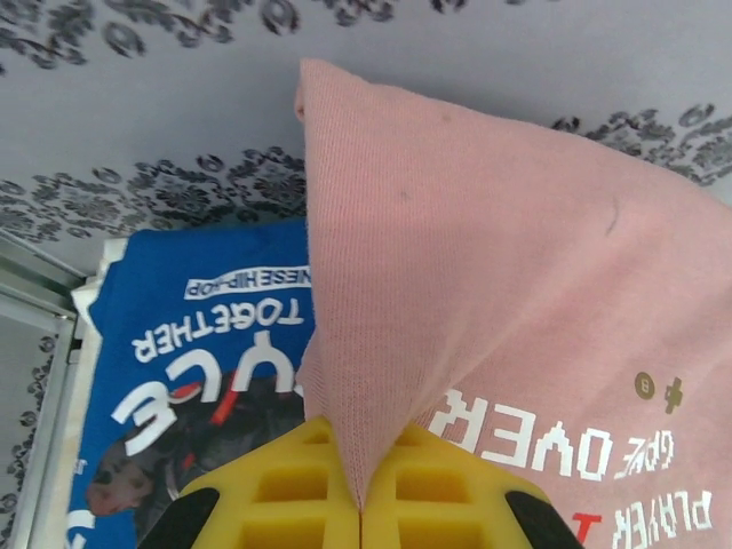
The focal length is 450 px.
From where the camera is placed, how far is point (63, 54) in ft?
0.558

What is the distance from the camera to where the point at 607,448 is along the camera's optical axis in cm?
15.4

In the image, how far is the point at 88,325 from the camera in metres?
0.315

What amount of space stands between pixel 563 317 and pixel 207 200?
0.206m

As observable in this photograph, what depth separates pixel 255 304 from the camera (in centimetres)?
21.5

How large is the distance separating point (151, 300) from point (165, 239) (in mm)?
35

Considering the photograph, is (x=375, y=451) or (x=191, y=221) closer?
(x=375, y=451)

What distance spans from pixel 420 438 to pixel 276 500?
2.7cm

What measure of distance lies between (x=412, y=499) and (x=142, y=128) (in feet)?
0.675

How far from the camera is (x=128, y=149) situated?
8.78 inches

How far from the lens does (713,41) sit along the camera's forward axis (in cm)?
17.1

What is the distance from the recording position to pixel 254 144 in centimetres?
22.3

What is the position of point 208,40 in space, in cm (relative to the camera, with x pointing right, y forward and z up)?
(-5.6, 16.7, 8.9)

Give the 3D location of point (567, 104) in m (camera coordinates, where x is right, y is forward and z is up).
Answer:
(0.095, 0.202, 0.079)

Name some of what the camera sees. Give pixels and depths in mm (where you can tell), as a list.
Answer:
- blue tee (195, 343): 220 mm
- wall (173, 103): 196 mm
- pink tee (480, 286)

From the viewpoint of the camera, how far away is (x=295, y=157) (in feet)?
0.767

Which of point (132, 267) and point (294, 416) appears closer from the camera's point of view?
point (294, 416)

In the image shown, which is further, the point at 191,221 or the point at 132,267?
the point at 191,221
